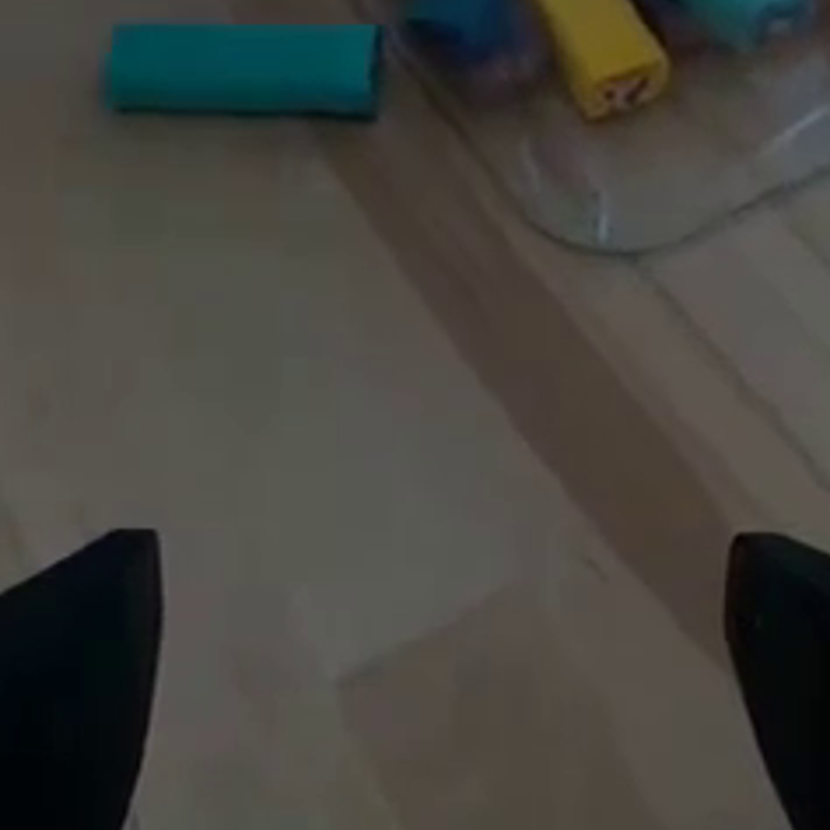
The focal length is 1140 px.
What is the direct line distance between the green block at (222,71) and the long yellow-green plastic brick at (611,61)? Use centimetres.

10.4 centimeters

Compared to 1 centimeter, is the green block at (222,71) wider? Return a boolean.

true

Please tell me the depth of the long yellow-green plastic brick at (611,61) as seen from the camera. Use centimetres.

29.2 centimeters

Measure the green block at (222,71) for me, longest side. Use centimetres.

7.6 centimeters

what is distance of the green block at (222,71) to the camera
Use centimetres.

31.0 centimeters

